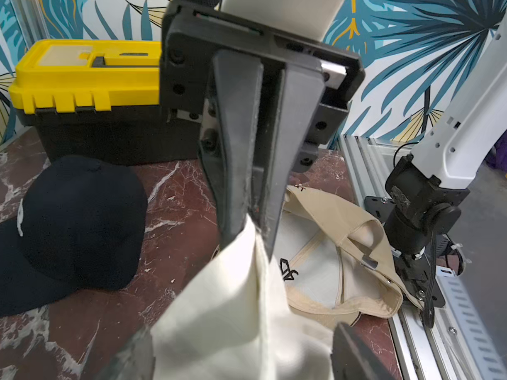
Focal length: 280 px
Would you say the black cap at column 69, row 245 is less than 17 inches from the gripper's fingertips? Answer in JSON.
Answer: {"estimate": true}
